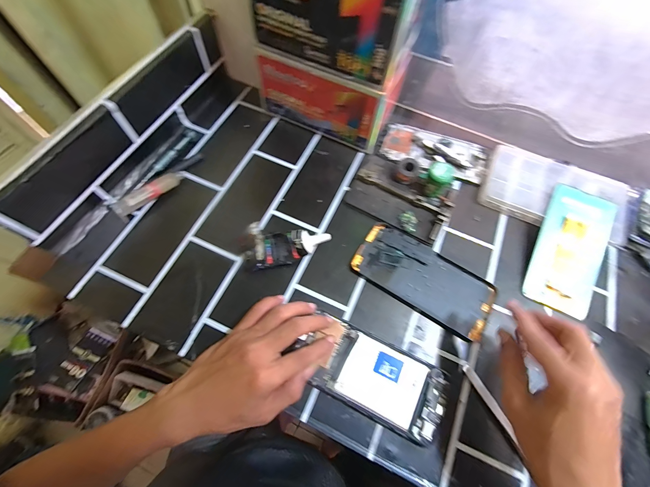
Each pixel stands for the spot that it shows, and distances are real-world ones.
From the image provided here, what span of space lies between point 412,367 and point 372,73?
1.045ft

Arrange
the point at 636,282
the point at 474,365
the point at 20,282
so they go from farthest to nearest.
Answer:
1. the point at 20,282
2. the point at 636,282
3. the point at 474,365

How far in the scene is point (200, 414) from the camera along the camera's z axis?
0.251 metres

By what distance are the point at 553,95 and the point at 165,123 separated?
1.608 ft

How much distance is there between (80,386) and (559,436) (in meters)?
1.085

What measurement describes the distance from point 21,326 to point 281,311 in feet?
3.529

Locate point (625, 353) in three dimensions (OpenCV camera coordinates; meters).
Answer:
(0.338, 0.123, 0.326)

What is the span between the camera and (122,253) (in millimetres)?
347

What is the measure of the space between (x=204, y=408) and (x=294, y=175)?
0.287 m

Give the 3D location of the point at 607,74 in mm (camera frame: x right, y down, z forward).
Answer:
(303, -181, 311)

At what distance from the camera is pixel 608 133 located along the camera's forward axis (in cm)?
35.3

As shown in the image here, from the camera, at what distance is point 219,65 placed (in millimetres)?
435

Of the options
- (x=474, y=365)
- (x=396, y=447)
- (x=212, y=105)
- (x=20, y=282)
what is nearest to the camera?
(x=396, y=447)

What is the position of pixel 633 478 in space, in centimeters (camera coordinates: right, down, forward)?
(29.7, 22.7, 27.9)

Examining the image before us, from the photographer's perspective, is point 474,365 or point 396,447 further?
point 474,365

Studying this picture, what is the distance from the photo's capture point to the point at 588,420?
0.195m

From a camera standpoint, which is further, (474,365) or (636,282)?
(636,282)

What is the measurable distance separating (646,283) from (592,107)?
0.224 metres

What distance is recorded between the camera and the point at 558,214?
1.176 ft

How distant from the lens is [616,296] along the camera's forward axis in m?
0.347

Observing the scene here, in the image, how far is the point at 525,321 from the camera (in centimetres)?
24.9

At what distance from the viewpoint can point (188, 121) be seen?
424 millimetres

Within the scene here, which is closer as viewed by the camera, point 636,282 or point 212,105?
point 636,282
